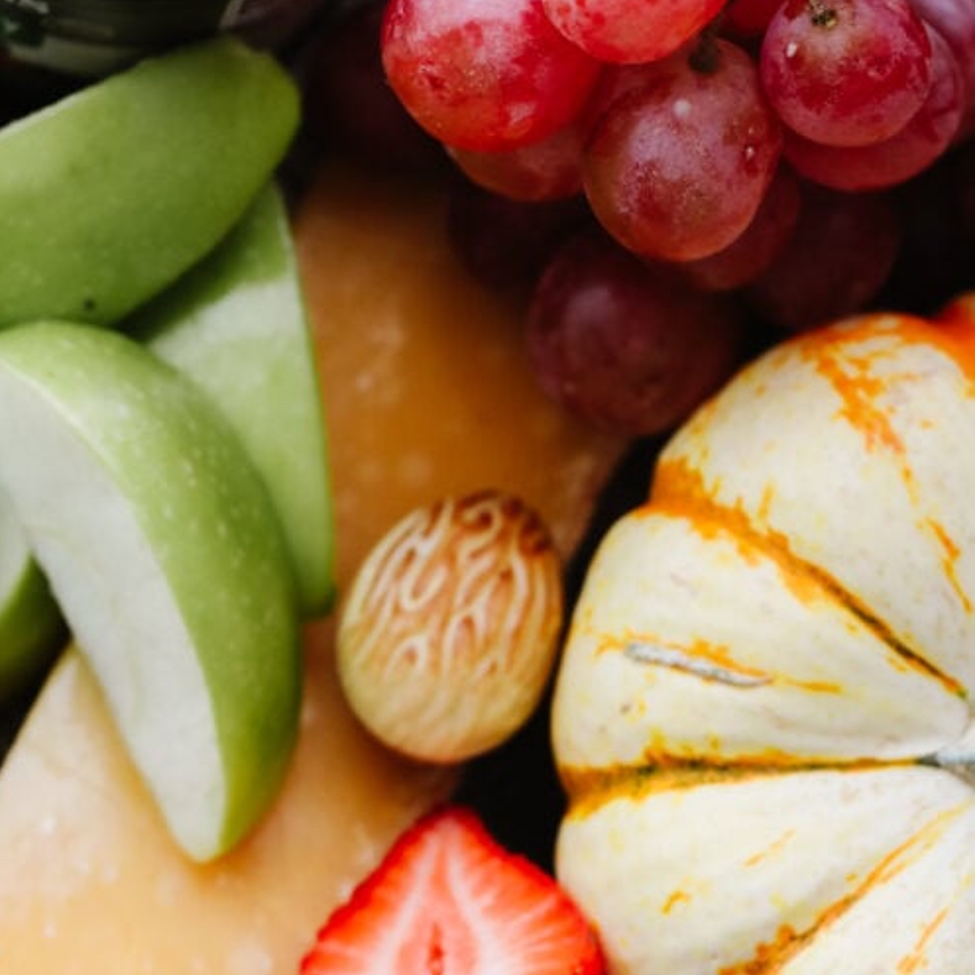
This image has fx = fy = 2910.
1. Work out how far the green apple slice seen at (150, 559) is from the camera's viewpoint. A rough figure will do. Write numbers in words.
thirteen inches
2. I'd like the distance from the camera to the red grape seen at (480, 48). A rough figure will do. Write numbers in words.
twelve inches
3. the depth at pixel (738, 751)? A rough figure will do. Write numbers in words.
thirteen inches
